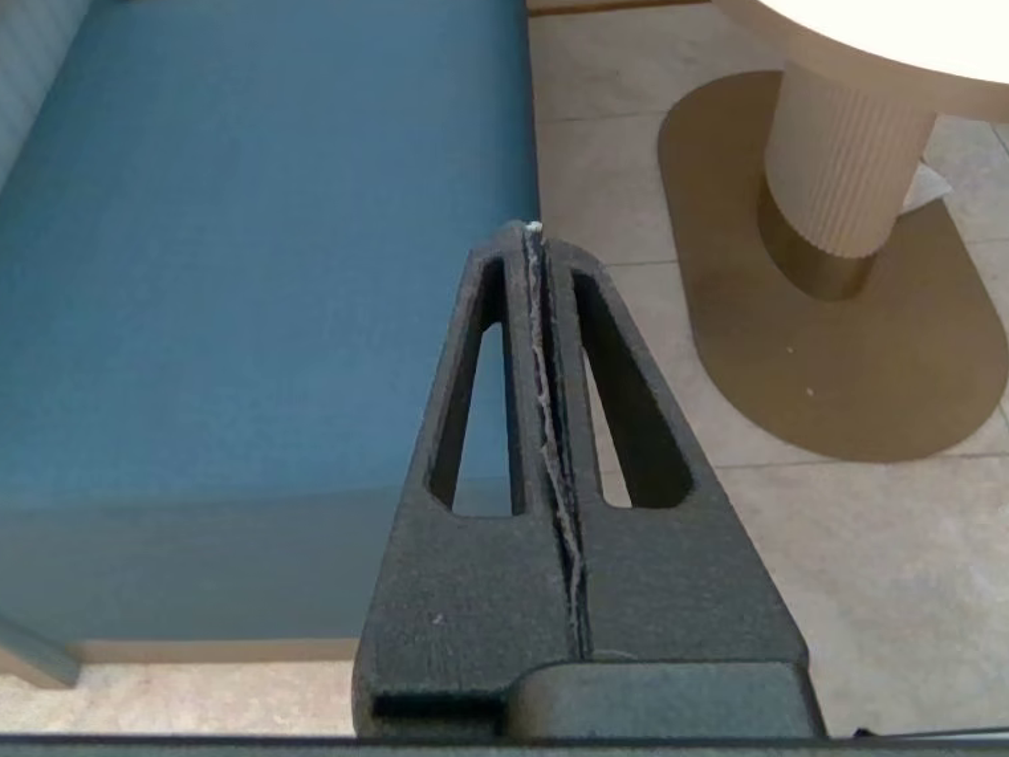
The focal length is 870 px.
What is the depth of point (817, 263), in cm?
114.3
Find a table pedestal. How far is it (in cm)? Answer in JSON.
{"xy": [850, 337], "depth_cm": 113.4}
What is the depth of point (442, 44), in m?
0.888
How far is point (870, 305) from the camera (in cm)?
115.8
